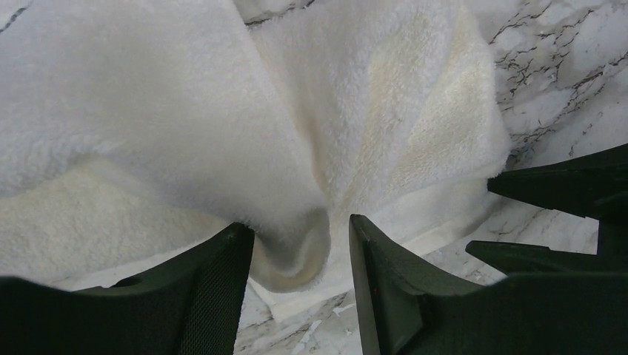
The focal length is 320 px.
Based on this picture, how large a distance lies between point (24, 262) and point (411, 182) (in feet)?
0.68

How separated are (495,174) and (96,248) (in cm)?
25.7

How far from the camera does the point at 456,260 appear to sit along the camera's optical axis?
0.871 ft

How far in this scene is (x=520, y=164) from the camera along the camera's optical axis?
252mm

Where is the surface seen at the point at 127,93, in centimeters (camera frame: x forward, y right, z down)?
(13.0, -7.8, -3.6)

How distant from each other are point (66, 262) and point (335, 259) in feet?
0.48

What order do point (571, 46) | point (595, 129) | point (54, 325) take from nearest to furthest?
1. point (54, 325)
2. point (571, 46)
3. point (595, 129)

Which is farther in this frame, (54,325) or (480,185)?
(480,185)

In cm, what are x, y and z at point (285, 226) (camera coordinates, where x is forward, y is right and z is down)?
(15.3, -1.5, 2.2)

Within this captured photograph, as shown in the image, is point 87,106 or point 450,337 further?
point 87,106

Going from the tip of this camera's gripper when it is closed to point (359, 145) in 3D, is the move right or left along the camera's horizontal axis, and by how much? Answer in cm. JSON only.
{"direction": "right", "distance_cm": 2.8}

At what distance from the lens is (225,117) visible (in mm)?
137

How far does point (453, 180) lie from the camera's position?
0.697ft

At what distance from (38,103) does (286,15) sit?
11.3 centimetres

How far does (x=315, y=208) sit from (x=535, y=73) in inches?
7.59

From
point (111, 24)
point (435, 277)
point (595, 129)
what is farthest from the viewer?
point (595, 129)

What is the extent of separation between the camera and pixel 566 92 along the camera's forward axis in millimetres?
241

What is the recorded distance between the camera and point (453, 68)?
6.59 inches

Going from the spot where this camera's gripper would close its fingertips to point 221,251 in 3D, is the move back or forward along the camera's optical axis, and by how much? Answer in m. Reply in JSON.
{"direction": "back", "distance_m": 0.051}

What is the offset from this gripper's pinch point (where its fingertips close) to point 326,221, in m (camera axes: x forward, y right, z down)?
(0.007, 0.012, 0.001)

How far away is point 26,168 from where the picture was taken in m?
0.13

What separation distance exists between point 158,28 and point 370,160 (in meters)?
0.11

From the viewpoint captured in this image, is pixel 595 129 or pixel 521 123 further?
pixel 595 129

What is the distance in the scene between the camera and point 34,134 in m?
0.13

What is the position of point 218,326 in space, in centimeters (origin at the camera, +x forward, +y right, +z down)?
(9.2, -2.8, 4.2)

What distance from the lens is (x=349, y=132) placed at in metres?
0.15

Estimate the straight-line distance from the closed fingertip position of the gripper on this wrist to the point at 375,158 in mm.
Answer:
49
